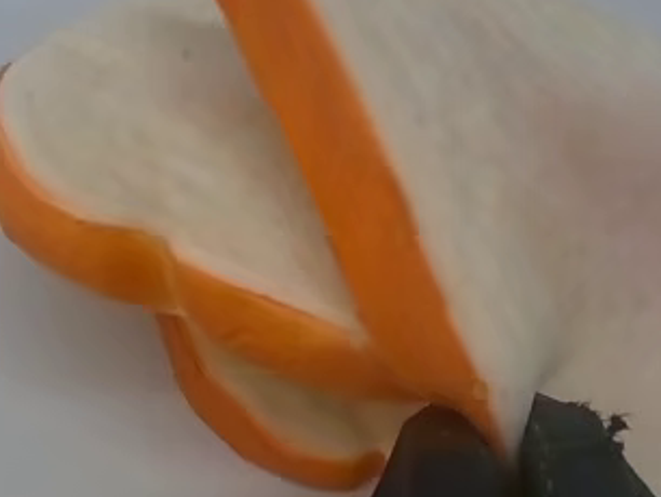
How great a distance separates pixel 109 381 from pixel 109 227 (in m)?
0.037

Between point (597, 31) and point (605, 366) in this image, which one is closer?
point (605, 366)

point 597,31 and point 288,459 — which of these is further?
point 597,31

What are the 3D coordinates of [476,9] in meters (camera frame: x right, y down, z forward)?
(0.022, -0.035, 0.128)

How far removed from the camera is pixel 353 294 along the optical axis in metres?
0.092

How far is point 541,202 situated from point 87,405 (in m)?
0.070

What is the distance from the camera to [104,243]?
0.100m

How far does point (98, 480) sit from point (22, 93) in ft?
0.168

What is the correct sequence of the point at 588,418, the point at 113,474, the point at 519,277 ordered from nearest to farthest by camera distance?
the point at 588,418 < the point at 519,277 < the point at 113,474

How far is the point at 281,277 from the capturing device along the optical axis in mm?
94

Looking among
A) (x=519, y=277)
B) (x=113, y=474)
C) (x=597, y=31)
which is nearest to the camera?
(x=519, y=277)

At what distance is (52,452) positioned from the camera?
0.119 meters

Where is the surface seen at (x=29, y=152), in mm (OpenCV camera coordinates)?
(-34, -11, 104)

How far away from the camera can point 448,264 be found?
88mm

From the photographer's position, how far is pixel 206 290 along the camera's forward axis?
96 millimetres

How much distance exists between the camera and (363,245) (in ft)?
0.301

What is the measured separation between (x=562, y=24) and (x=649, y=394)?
68mm

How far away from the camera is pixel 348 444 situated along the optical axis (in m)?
0.105

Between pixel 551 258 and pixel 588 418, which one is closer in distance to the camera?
pixel 588 418

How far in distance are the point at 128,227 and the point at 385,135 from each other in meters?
0.030

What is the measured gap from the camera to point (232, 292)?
0.094 meters

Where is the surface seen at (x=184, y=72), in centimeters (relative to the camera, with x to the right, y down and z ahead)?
(-1.9, -2.3, 11.8)

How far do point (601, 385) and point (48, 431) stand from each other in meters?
0.075
